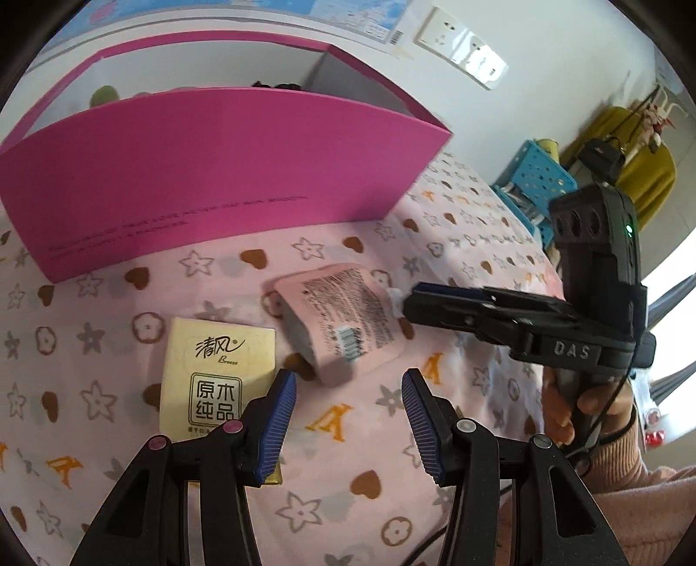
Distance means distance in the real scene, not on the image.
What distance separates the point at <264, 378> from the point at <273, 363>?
0.8 cm.
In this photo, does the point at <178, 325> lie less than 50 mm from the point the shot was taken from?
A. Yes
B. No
B
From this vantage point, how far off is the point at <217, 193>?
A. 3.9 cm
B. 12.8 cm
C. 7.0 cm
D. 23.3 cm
B
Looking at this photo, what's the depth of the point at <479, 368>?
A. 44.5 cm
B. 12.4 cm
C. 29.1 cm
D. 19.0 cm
D
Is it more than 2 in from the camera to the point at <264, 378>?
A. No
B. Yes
B
